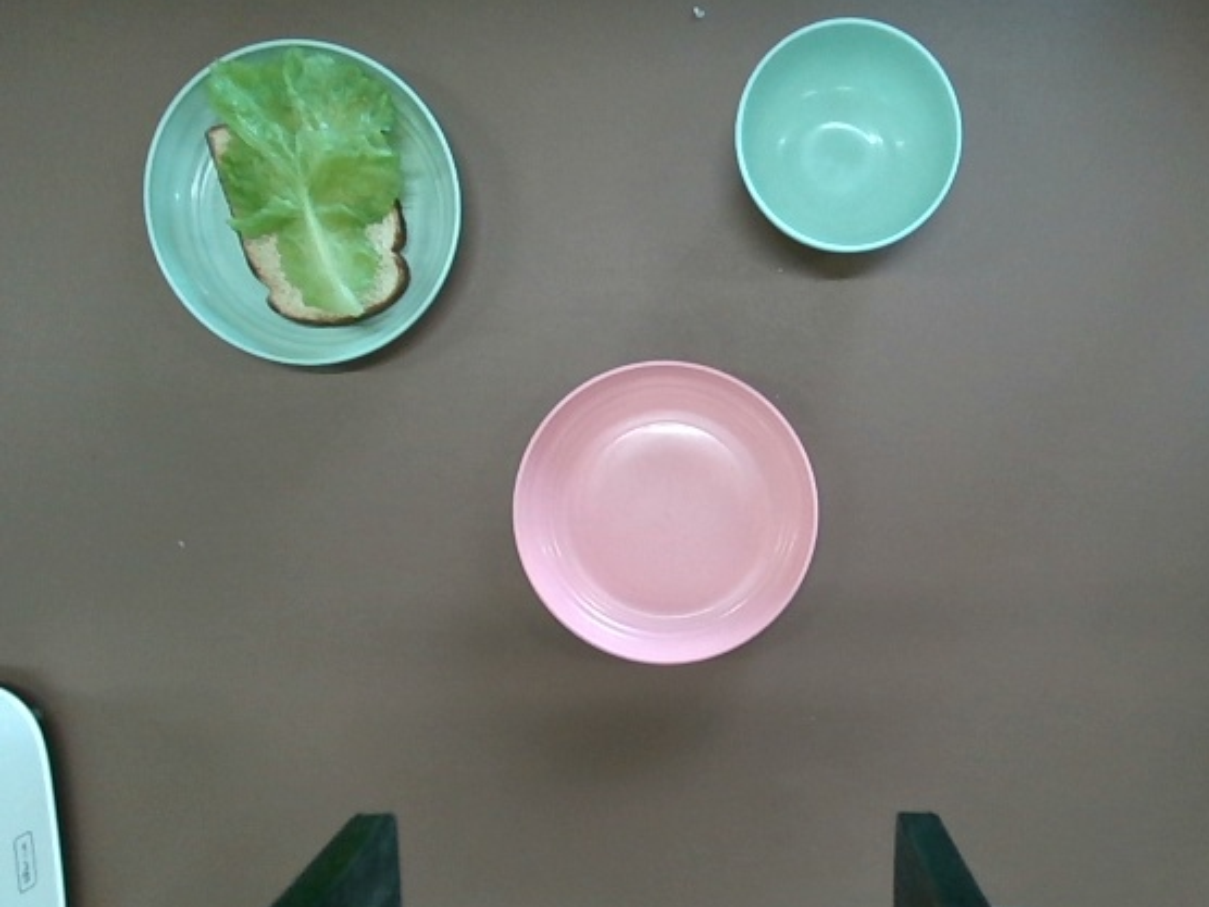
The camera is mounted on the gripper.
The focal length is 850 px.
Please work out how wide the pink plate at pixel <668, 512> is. approx. 200mm
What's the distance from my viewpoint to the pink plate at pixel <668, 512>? approx. 573mm
